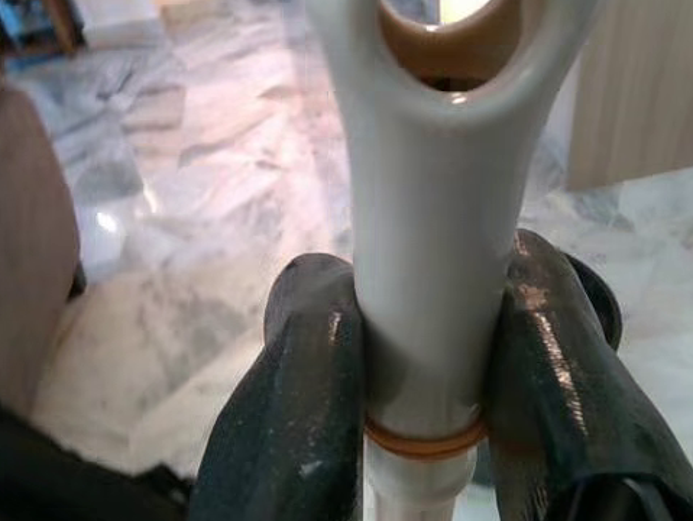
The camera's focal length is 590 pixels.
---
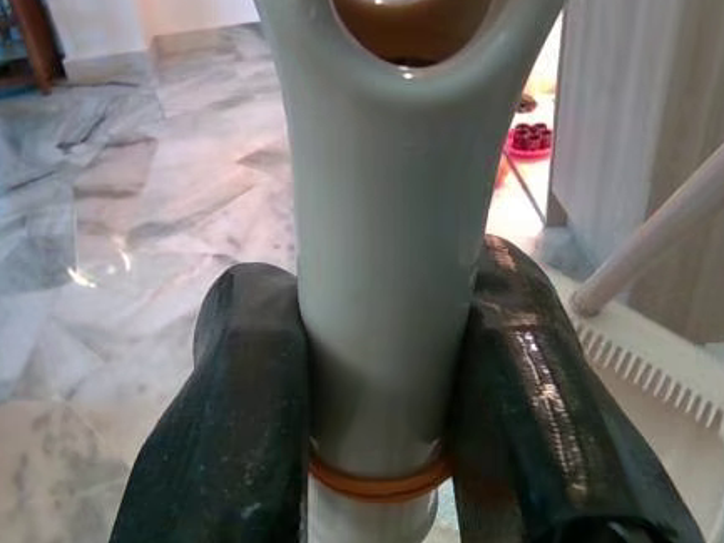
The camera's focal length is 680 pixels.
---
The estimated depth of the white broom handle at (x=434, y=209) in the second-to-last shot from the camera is 6.4cm.
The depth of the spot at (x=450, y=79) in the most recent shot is 6.0cm.
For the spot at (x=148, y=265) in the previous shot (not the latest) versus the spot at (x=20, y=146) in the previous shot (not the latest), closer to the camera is the spot at (x=20, y=146) in the previous shot (not the latest).
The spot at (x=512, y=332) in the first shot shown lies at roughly 7.3cm from the camera.
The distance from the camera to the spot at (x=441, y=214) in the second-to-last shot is 6.4cm.
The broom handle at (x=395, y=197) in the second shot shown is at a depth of 6.5cm.
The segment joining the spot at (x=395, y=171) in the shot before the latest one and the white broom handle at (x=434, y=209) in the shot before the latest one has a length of 0.6cm.
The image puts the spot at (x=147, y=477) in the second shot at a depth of 6.3cm.
